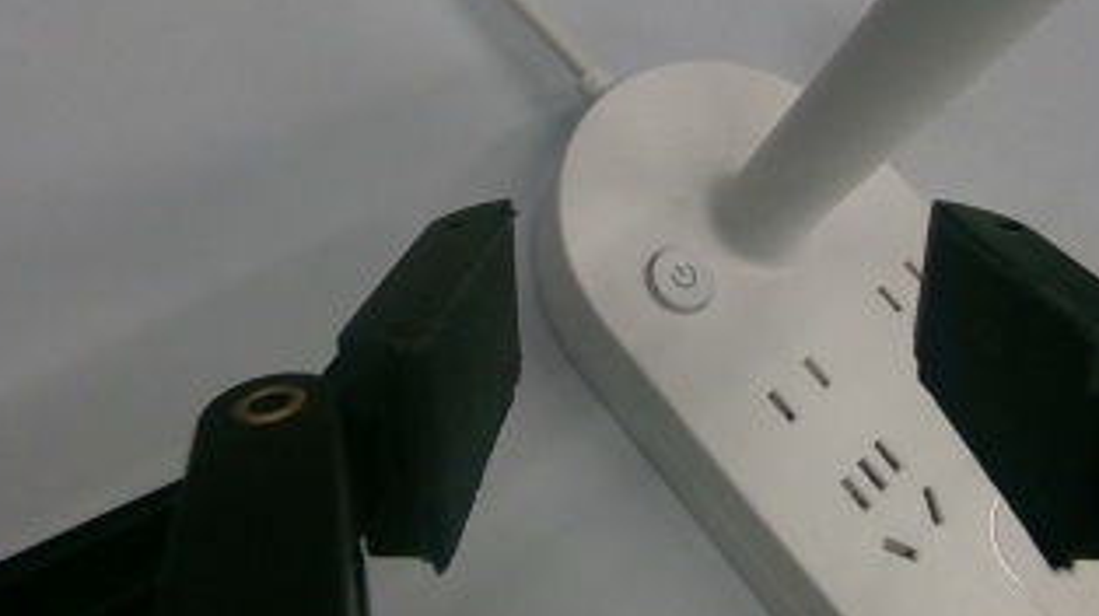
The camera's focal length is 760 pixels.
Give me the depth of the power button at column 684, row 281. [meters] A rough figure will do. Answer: Somewhere near 0.17 m.
